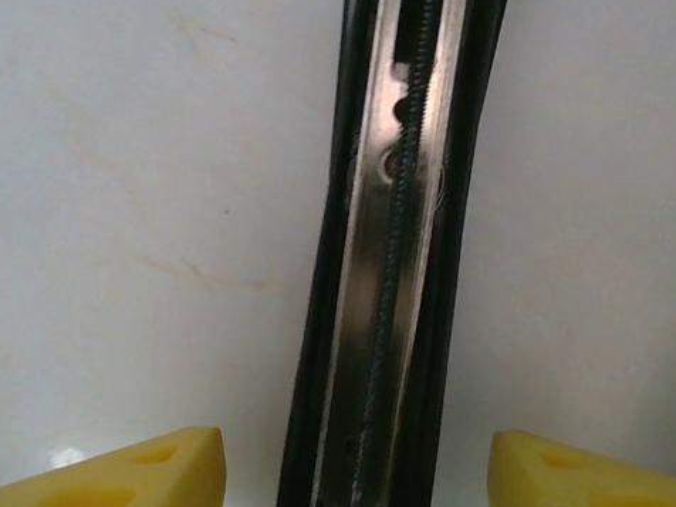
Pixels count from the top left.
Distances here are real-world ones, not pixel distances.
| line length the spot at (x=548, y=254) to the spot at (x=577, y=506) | 5.2 cm |
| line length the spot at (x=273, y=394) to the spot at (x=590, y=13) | 9.7 cm |
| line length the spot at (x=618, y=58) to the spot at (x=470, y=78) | 4.3 cm |
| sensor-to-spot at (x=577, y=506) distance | 6.6 cm |
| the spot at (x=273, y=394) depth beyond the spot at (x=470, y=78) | 2.8 cm |
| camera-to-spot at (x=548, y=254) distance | 10.7 cm |
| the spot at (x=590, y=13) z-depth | 10.7 cm |
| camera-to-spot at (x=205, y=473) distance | 8.4 cm |
